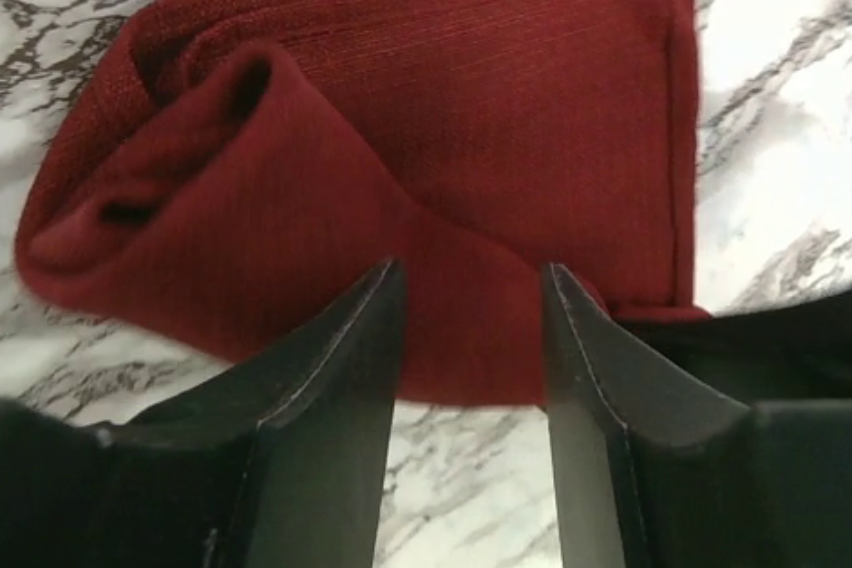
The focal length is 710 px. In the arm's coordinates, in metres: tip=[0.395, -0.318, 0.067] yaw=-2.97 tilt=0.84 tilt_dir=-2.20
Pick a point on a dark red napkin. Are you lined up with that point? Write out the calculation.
Dark red napkin: at (469, 109)
Spot straight below the gripper: (382, 227)
Error right in the image: about 0.032 m
Error up in the image: about 0.024 m
Image right, in the arm's axes = (cos(yaw), sin(yaw)) = (cos(-2.97), sin(-2.97)) = (-0.985, -0.171)
Image up, in the arm's axes = (-sin(yaw), cos(yaw)) = (0.171, -0.985)
Move = error right * image right + error up * image up = 0.032 * (-0.985, -0.171) + 0.024 * (0.171, -0.985) = (-0.027, -0.029) m
Target = tip + move = (0.395, -0.318) + (-0.027, -0.029) = (0.368, -0.347) m
Length of the move = sqrt((-0.027)^2 + (-0.029)^2) = 0.040 m
Lined up (within 0.02 m)? 0.040 >= 0.02, so no
